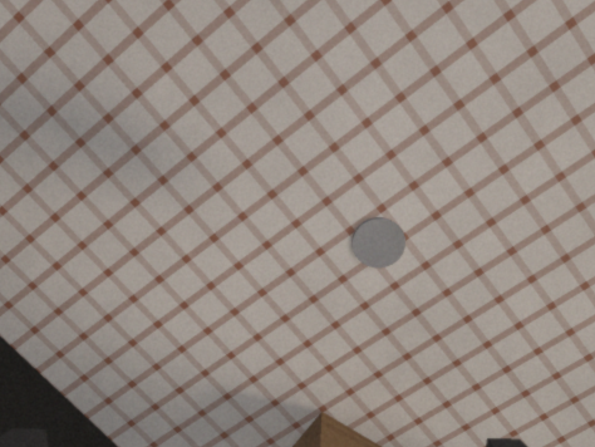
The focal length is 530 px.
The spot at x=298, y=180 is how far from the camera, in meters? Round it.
It's about 0.22 m away.
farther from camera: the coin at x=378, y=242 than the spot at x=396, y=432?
nope
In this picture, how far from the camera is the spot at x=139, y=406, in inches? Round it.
Looks like 10 in.
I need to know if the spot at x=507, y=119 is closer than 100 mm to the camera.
nope
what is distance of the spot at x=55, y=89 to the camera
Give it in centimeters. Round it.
The depth is 21 cm.
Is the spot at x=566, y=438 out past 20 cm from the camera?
yep
